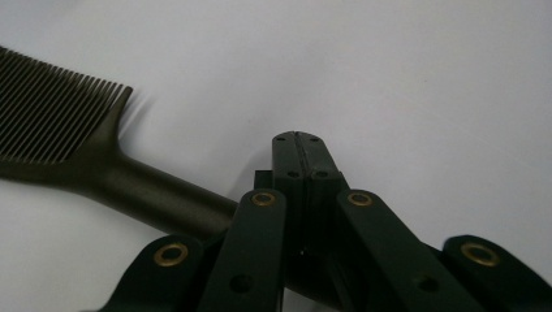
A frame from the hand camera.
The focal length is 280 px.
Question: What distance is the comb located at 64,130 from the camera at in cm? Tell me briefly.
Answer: Around 10.1 cm.

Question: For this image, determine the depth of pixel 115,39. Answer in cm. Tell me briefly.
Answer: I'd estimate 13.1 cm.

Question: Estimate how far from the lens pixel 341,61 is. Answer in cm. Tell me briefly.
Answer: Estimated at 13.1 cm.

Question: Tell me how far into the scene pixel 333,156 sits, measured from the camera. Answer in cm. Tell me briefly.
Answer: Close to 11.6 cm.

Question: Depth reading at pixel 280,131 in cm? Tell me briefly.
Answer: 11.9 cm, roughly.

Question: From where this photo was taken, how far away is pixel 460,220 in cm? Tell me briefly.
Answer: Pixel 460,220 sits about 10.9 cm away.

